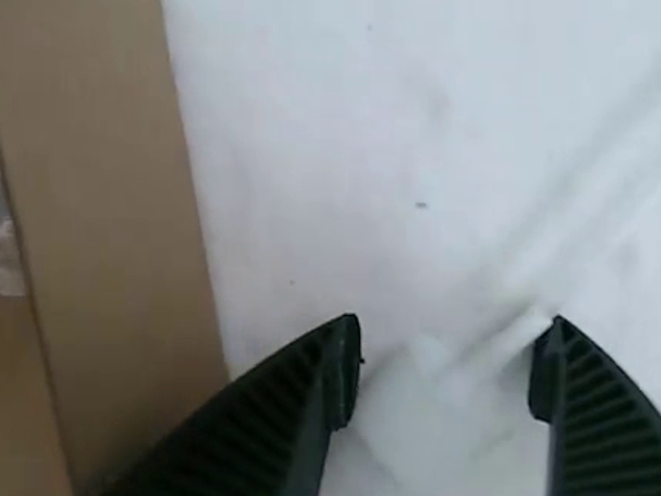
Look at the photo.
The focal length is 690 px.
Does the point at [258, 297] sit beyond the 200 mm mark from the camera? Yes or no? no
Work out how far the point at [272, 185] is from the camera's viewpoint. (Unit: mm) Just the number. 156
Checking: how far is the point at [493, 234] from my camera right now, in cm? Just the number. 14.6
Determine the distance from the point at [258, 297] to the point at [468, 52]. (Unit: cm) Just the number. 7.1
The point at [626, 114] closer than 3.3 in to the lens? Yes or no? no
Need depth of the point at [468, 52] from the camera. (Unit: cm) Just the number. 14.3
